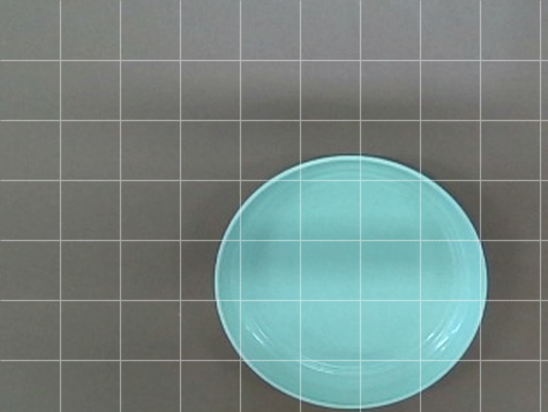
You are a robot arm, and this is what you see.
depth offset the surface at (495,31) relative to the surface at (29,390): -12.0 cm
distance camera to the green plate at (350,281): 49.6 cm
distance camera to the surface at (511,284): 48.8 cm
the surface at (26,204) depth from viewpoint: 51.6 cm
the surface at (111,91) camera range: 48.5 cm
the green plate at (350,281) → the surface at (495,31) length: 20.9 cm
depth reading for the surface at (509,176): 46.6 cm
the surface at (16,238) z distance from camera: 52.5 cm
